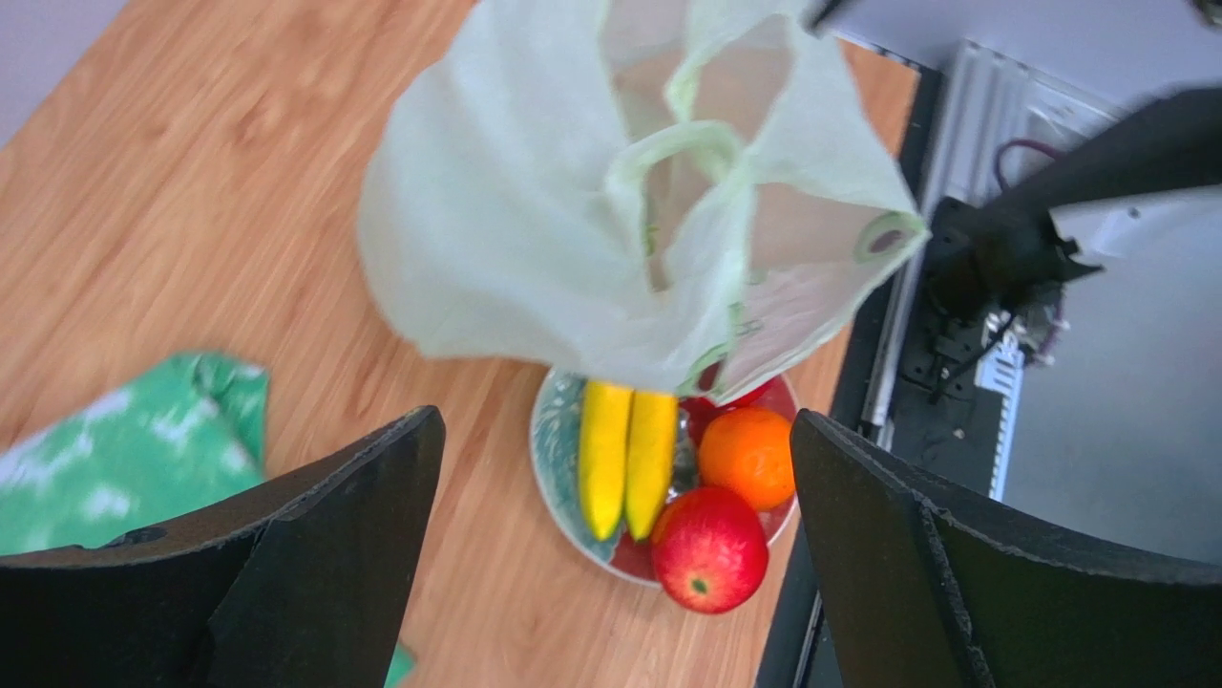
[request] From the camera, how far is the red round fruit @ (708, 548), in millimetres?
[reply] 389 mm
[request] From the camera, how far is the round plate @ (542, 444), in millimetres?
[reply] 464 mm
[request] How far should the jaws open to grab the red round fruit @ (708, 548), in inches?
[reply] 3.0 in
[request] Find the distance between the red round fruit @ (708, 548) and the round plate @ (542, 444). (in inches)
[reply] 5.8 in
